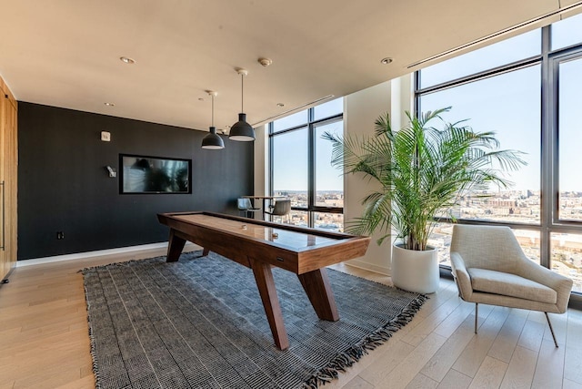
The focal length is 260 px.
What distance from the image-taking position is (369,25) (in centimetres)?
215

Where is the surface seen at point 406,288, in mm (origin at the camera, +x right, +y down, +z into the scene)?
(1344, 1094, 3031)

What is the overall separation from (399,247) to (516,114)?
205cm

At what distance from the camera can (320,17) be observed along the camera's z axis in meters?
2.05

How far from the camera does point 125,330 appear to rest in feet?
7.32

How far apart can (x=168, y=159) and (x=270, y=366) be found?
15.6 feet

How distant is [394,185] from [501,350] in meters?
1.74

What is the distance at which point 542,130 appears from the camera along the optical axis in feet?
9.29

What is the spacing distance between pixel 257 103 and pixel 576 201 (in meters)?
4.05

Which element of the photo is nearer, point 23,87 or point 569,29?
point 569,29

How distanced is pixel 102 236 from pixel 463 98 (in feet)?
20.2

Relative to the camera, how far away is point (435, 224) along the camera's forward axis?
3.25 metres

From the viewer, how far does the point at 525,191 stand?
2.95 meters

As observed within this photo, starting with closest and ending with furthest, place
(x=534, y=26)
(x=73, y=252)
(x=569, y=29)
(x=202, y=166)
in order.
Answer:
(x=534, y=26)
(x=569, y=29)
(x=73, y=252)
(x=202, y=166)

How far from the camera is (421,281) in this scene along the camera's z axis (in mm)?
2967

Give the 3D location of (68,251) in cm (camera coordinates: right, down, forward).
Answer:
(-375, 97, 438)

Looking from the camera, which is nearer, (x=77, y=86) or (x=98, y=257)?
(x=77, y=86)

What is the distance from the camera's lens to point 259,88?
139 inches

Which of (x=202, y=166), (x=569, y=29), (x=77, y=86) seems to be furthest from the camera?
(x=202, y=166)

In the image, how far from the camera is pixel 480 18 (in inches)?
80.3

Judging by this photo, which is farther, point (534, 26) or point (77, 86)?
point (77, 86)

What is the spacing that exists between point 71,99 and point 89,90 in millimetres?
669

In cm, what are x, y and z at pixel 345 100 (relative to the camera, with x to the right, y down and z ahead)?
(88, -152, 422)
